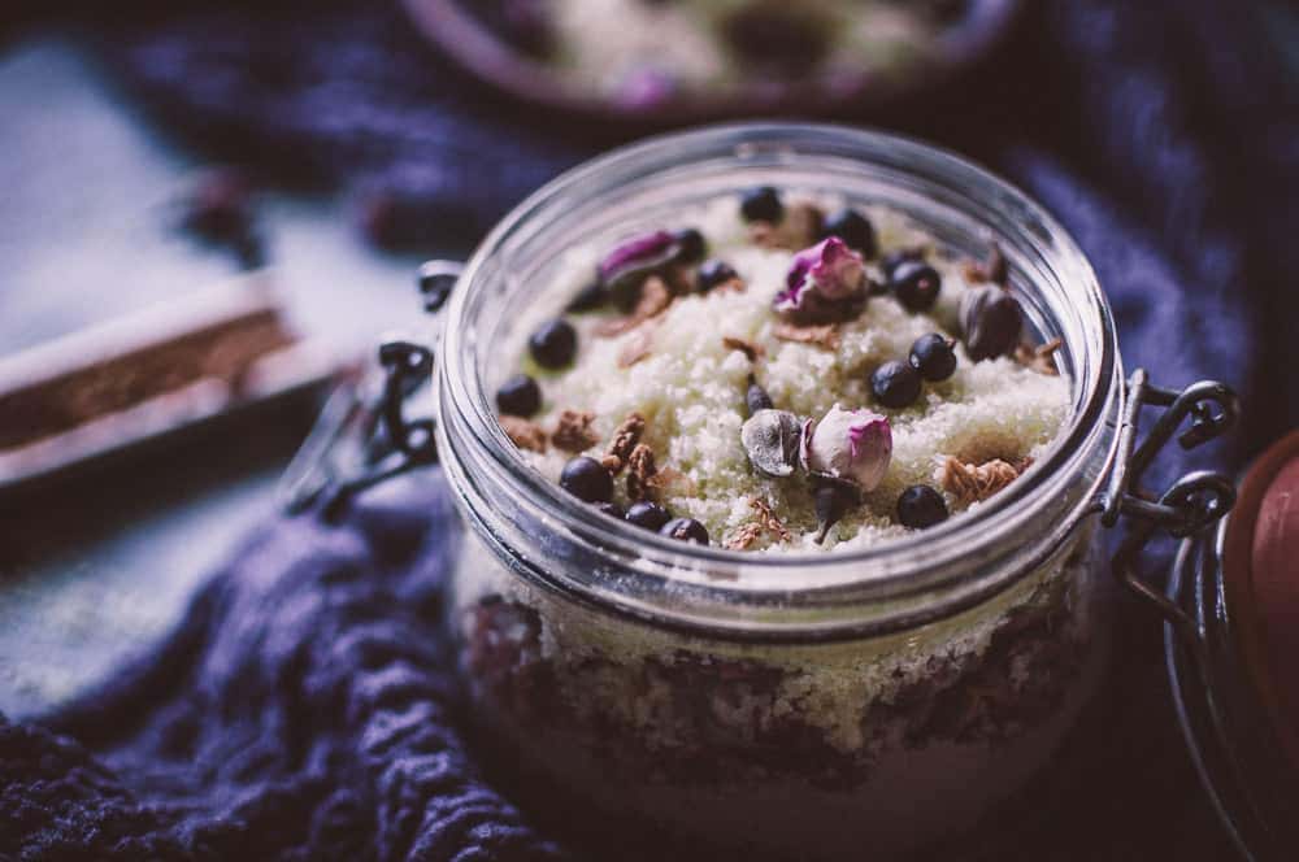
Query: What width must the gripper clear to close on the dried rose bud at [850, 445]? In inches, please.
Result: 0.5 inches.
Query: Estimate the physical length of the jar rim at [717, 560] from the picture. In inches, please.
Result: 3.7 inches.
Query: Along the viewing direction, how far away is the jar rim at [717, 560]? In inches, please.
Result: 9.3 inches.
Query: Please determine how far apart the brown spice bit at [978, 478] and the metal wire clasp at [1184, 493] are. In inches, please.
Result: 1.1 inches.
